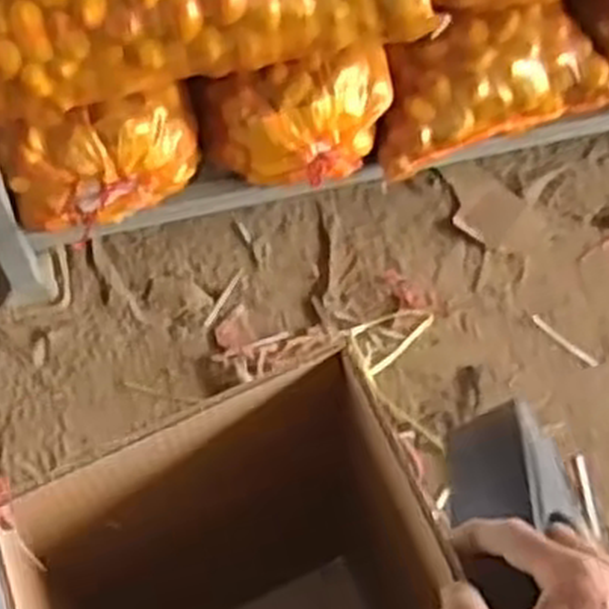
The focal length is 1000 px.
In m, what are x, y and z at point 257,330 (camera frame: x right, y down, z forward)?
(-0.071, 0.038, 1.509)

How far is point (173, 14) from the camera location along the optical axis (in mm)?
1230

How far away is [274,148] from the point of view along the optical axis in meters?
1.396

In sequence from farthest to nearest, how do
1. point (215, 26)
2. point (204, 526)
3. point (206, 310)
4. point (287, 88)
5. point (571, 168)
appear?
1. point (571, 168)
2. point (206, 310)
3. point (287, 88)
4. point (215, 26)
5. point (204, 526)

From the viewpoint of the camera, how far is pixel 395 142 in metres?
1.485

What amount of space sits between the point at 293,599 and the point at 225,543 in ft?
0.266

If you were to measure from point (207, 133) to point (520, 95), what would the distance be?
471 millimetres

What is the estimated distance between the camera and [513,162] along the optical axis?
171.1 cm

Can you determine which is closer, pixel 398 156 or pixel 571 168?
pixel 398 156

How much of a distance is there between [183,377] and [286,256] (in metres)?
0.267

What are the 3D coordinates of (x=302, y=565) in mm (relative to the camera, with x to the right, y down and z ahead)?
(-2, 244, 951)

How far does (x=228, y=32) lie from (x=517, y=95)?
1.531 feet

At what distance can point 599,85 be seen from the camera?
1.528 metres

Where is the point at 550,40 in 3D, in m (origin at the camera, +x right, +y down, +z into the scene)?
(0.365, -0.392, 1.481)

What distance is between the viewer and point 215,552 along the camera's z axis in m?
0.947

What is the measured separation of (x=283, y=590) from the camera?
3.131ft

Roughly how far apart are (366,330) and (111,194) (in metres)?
0.427

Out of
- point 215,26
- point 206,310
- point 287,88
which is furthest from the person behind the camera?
point 206,310

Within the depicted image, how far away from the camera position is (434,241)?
5.293ft

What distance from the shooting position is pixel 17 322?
151.0cm

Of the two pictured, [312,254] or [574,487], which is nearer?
[574,487]

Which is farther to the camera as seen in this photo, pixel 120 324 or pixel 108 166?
pixel 120 324

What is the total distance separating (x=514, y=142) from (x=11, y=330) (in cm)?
83.7
